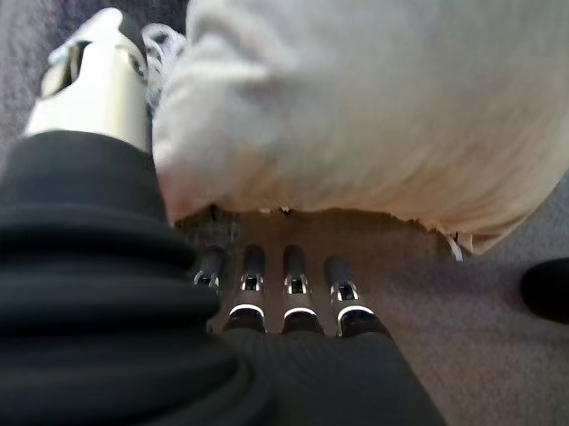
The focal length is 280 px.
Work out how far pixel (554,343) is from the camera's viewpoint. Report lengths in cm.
It's roughly 27.5 cm from the lens.
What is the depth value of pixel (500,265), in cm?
Maybe 30.2 cm.
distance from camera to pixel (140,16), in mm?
Roughly 148 mm.
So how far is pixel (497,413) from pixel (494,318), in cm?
It comes to 10.1 cm.
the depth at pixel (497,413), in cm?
29.8 cm, roughly.
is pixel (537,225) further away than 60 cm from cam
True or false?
False.
